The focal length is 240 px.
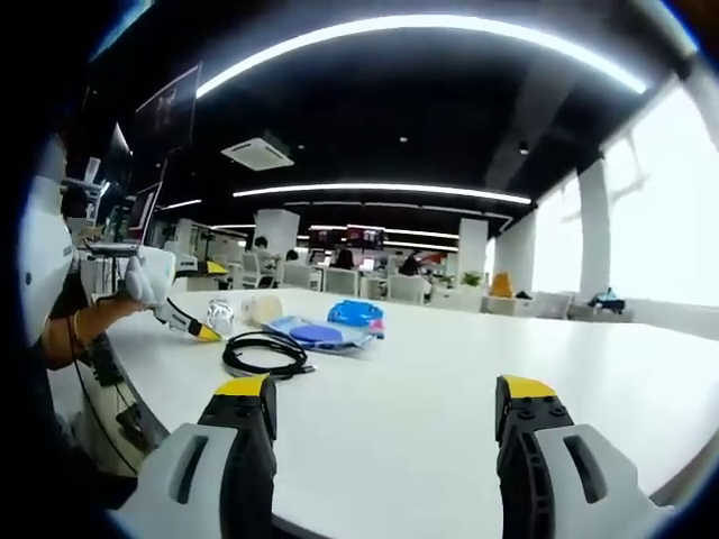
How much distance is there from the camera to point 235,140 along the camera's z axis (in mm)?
2886

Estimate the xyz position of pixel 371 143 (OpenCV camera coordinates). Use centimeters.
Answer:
(-13.1, -201.1, 327.8)

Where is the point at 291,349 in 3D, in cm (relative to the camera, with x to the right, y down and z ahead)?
(-13.9, 12.0, 34.3)

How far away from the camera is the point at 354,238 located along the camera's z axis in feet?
16.448

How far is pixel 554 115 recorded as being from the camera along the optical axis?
188.1 centimetres

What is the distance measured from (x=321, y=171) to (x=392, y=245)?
2.206 m

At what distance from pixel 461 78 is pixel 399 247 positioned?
147.79 inches

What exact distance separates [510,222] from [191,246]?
7587 millimetres

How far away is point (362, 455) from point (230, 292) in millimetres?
933

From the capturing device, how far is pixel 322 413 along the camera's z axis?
20.5 cm

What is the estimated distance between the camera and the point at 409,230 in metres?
5.250

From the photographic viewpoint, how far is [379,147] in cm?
339.9

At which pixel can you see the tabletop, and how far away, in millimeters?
[449, 382], 310 millimeters

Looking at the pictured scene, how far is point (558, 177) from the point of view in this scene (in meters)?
3.016

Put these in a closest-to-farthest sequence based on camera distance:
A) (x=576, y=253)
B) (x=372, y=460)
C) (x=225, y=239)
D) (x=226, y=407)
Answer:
(x=226, y=407) → (x=372, y=460) → (x=576, y=253) → (x=225, y=239)

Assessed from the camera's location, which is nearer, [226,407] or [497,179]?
[226,407]

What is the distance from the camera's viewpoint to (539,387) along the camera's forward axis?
82 mm

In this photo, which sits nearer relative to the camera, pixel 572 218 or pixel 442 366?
pixel 442 366
